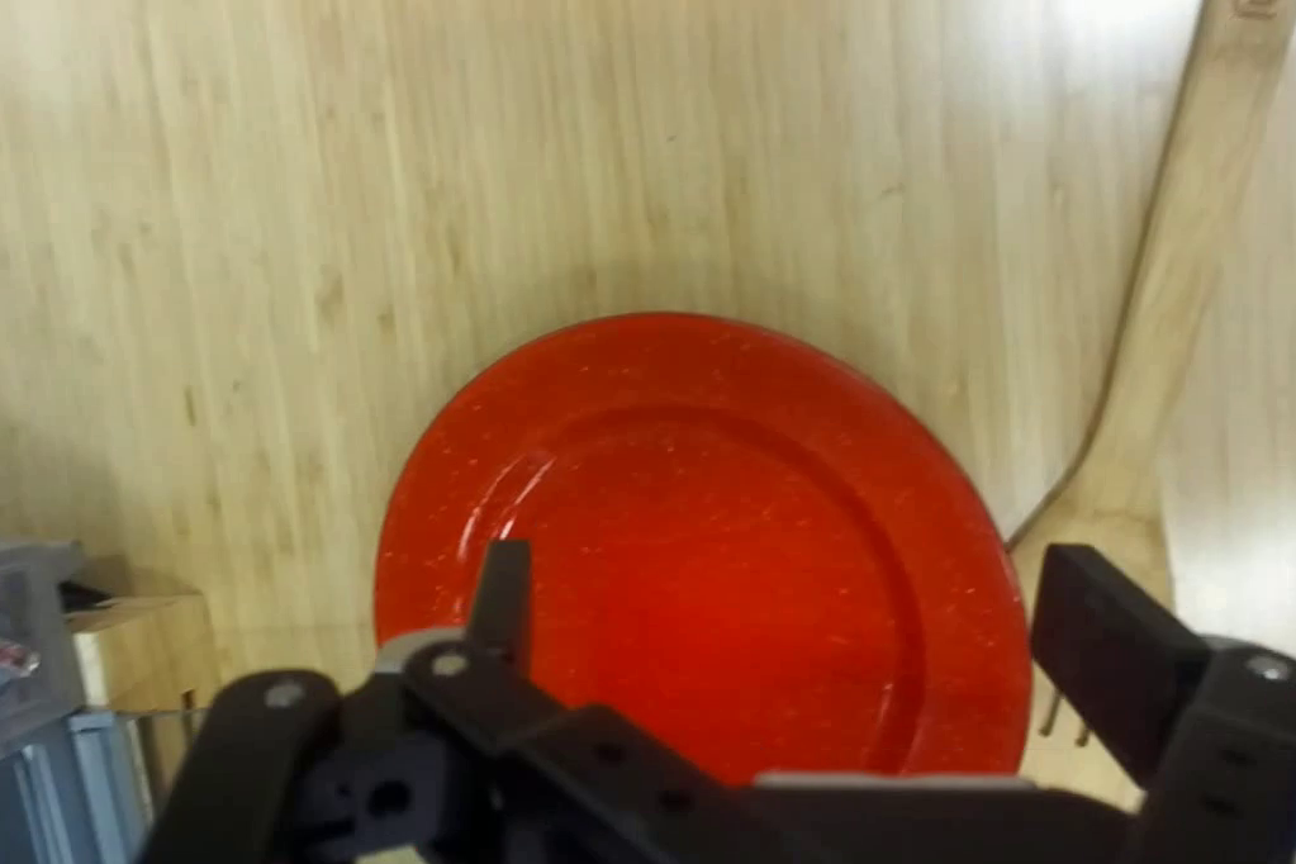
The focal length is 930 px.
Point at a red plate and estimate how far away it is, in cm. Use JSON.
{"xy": [778, 606], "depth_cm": 35.9}
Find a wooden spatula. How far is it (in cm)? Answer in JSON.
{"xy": [1100, 511], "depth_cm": 32.3}
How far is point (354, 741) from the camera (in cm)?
10.9
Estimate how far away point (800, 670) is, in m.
0.360
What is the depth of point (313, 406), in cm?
42.6
